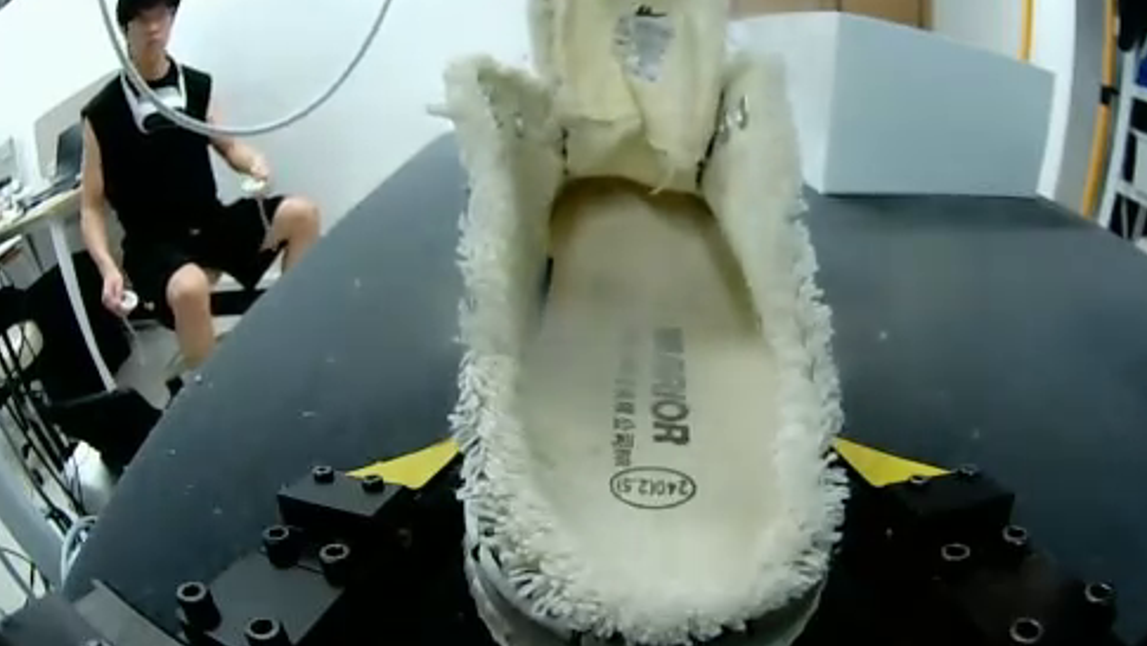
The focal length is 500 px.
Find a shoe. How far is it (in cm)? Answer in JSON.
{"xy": [651, 412], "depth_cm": 11.7}
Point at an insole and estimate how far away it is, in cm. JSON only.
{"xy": [644, 365], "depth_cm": 13.3}
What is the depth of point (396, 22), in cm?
129.8
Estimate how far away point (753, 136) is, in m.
0.121
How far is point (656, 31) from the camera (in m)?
0.146
